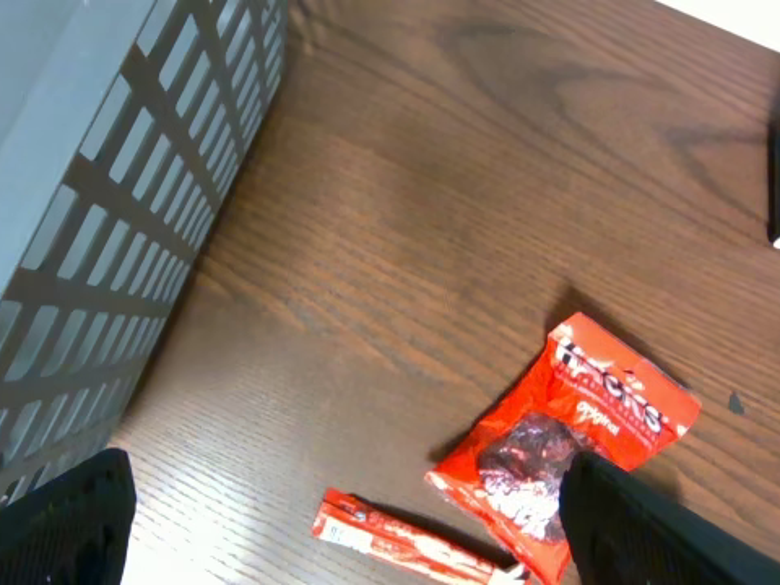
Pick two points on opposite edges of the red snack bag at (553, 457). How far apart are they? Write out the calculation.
Actual span ≈ 15.4 cm
Edge pixels: (491, 530), (641, 357)
Apparent span = √((641 − 491)² + (530 − 357)²) = 229 px
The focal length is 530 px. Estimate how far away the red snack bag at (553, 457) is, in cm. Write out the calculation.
Depth = focal length × actual span / apparent span = 530 × 15.4 / 229 = 35.6 cm
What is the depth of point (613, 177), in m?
0.399
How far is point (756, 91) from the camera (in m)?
0.410
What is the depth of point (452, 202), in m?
0.393
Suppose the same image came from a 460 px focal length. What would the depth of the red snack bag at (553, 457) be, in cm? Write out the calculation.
Depth = focal length × actual span / apparent span = 460 × 15.4 / 229 = 30.9 cm
